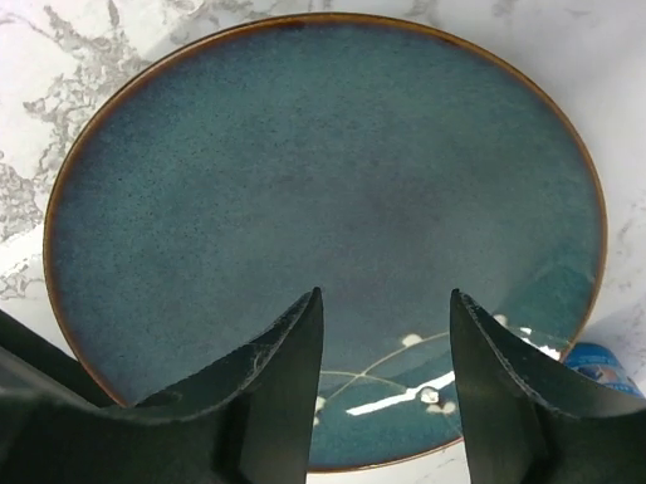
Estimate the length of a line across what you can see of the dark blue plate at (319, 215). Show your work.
Real span ≈ 20.4 cm
Edge pixels: (73, 146), (584, 322)
Span in the image = √((584 - 73)² + (322 - 146)²) = 540 px
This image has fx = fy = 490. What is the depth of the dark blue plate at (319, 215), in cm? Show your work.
Depth = focal length × real span / span in the image = 490 × 20.4 / 540 = 18.5 cm
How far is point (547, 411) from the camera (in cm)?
6.4
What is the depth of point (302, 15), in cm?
13.9
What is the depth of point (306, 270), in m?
0.21
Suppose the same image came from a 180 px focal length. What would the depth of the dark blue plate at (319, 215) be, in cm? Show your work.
Depth = focal length × real span / span in the image = 180 × 20.4 / 540 = 6.8 cm
